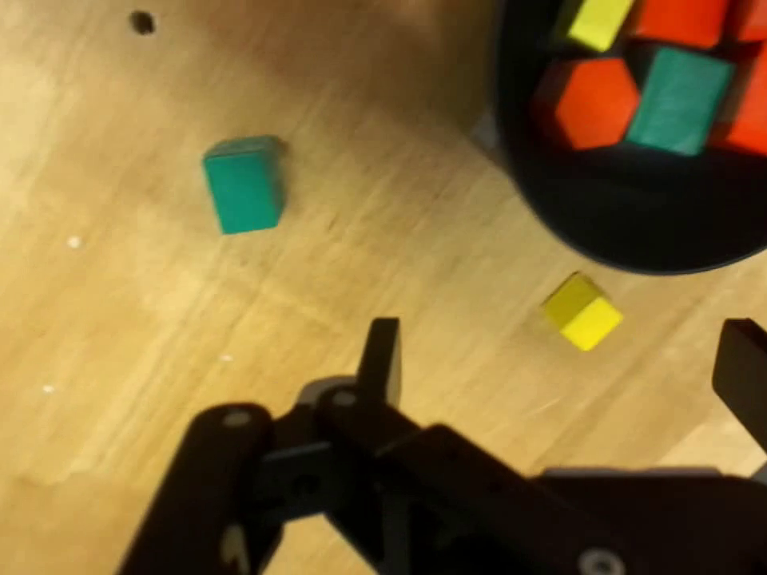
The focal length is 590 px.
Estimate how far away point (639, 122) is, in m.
0.25
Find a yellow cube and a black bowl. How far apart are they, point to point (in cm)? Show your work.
Yellow cube: at (585, 315), depth ≈ 31.0 cm
Black bowl: at (665, 224), depth ≈ 26.4 cm
Offset across the image ≈ 5.0 cm
Depth offset = 31.0 − 26.4 = 4.6 cm
Total distance = √(offset across the image² + depth offset²) = √(5.0² + 4.6²) = 6.8 cm
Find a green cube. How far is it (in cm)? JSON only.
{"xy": [243, 188], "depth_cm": 23.8}
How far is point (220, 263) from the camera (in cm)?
28.6
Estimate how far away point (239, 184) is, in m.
0.24
